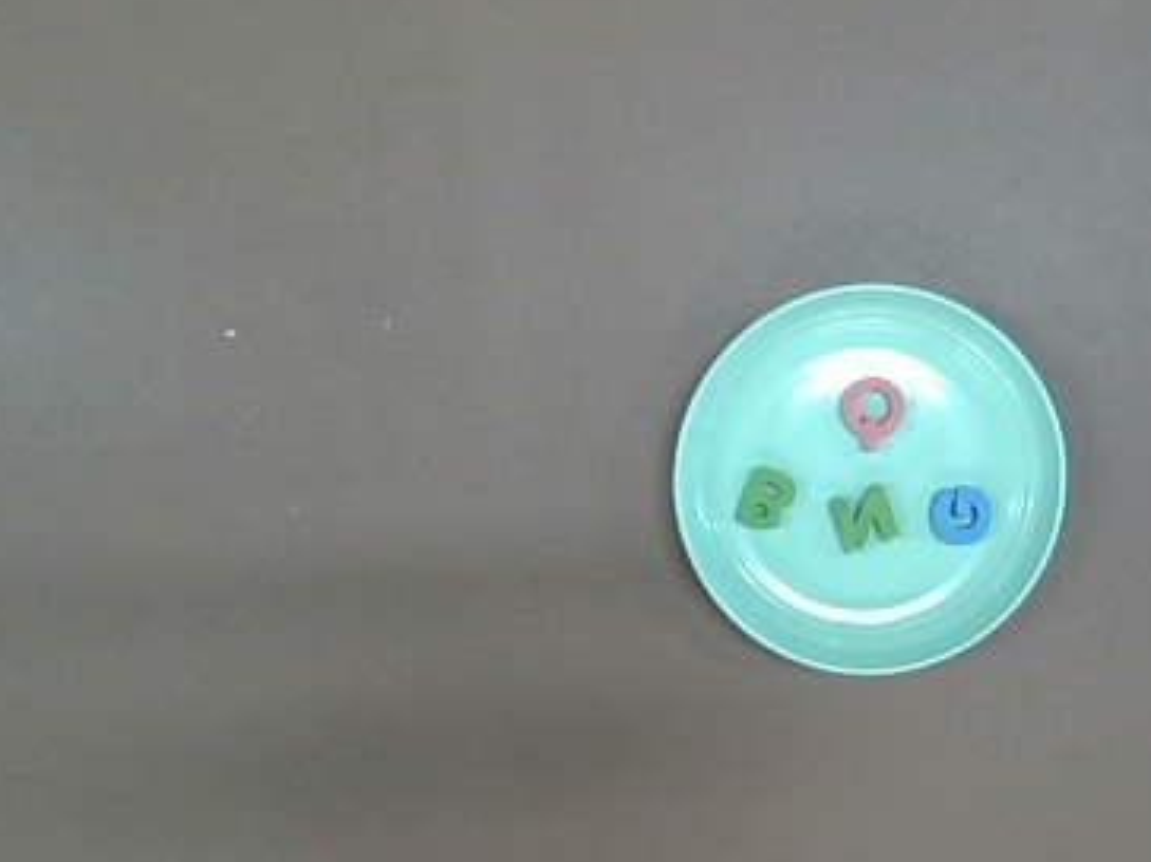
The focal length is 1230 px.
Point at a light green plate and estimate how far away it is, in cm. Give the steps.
Location: (873, 451)
Edge pixels: (673, 480), (1063, 480)
Span in pixels = 1063 - 673 = 390 px
Physical span ≈ 19.8 cm
Depth = focal length * physical span / span in pixels = 1230 * 19.8 / 390 = 62.4 cm
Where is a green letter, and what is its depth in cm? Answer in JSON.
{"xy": [873, 514], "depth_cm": 63.8}
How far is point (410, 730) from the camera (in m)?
0.661
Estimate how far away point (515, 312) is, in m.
0.632
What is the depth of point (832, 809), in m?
0.667
